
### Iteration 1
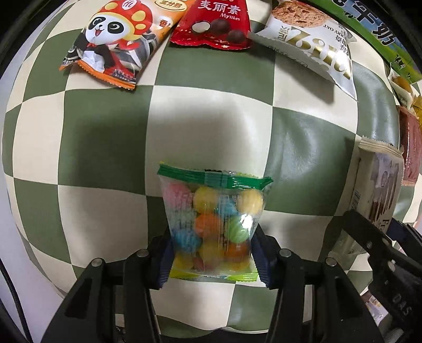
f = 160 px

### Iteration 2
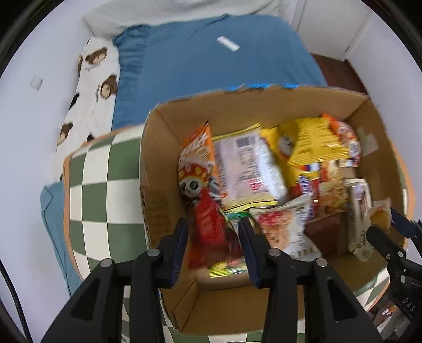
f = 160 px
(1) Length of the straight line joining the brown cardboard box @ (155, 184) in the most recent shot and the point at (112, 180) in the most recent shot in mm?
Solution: approx 140mm
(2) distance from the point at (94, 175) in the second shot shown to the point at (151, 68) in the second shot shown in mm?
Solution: Looks like 726mm.
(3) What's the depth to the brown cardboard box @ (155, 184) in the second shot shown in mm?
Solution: Close to 158mm.
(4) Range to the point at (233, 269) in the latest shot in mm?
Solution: Approximately 187mm.
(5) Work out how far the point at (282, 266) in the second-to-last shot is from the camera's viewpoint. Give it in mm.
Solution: Around 68mm.
